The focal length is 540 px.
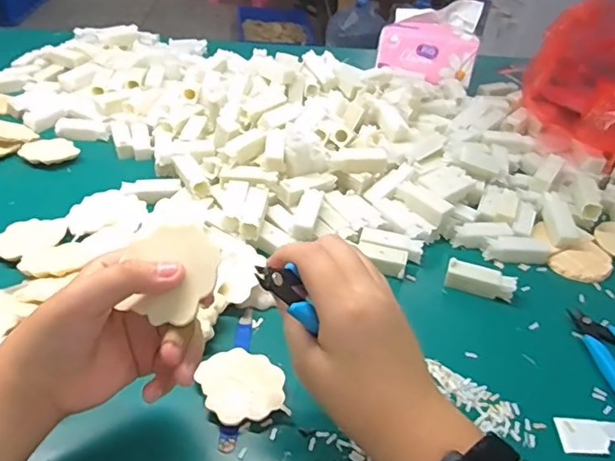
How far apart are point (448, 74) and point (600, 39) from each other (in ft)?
0.660

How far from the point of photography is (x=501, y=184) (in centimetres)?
61.4

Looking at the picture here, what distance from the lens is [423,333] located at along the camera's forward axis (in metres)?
0.455

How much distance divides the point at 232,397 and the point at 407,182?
0.998 feet

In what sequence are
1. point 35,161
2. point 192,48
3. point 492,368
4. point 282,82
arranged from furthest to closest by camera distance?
point 192,48
point 282,82
point 35,161
point 492,368

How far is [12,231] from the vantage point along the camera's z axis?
0.506 meters

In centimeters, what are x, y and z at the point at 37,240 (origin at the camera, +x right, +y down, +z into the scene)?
(-24.8, 0.9, 49.2)

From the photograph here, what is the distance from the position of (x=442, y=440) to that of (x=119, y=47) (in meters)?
0.725

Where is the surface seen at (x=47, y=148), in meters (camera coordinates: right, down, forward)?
(-0.302, -0.095, 0.626)

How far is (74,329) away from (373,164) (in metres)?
0.363

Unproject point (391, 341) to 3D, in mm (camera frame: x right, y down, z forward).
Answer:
(47, 62, 301)

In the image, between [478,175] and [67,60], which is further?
[67,60]

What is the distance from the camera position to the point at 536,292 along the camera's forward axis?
50.0 centimetres

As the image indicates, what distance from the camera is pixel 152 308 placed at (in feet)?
0.982

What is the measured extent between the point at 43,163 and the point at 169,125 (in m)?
0.146

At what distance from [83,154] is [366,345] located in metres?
0.469

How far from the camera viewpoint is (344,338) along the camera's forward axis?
29.9 cm

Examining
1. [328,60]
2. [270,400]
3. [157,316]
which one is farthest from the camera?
[328,60]

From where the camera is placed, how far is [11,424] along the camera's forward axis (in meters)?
0.290

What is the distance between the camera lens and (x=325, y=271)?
0.312 m

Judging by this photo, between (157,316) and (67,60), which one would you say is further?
(67,60)

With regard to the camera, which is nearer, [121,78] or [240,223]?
[240,223]

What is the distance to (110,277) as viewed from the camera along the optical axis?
0.934 feet
